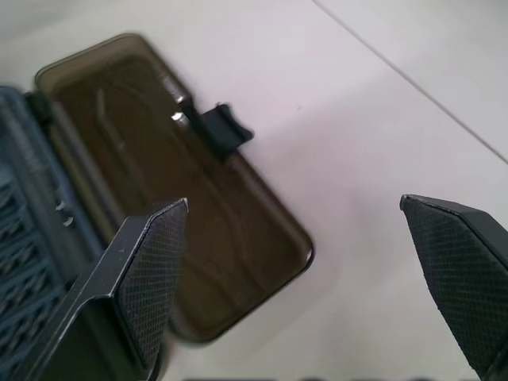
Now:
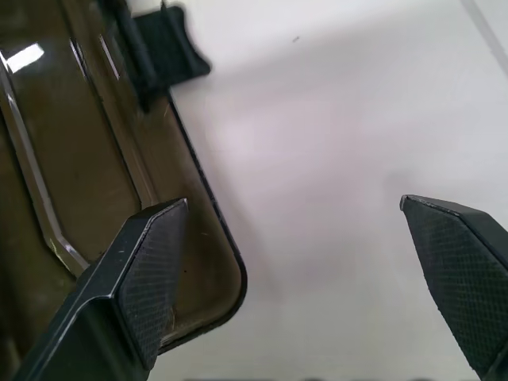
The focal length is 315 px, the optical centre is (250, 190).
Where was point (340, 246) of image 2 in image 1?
[348, 217]
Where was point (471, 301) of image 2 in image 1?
on the gripper
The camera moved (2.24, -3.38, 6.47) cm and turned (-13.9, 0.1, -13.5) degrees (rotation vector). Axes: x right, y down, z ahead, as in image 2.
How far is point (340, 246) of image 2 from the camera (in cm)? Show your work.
In image 1: (348, 217)
Lens distortion: small
Without the rotation = (348, 217) rotated by (13.9, -0.1, 13.5) degrees = (347, 163)
Parallax in y = 163 - 246 = -83 px
Pixels from centre = 163 - 190 = -27 px
Depth = (focal length * move down - pixels from centre * move ahead) / parallax = (315 * (-3.38) - (-27) * 6.47) / (-83) = (-1064.7 - (-174.69)) / (-83) = -890.01 / (-83) = 10.7 cm
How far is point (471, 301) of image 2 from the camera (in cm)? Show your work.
In image 1: it moves with the camera, so can't triangulate
Depth: about 6.9 cm
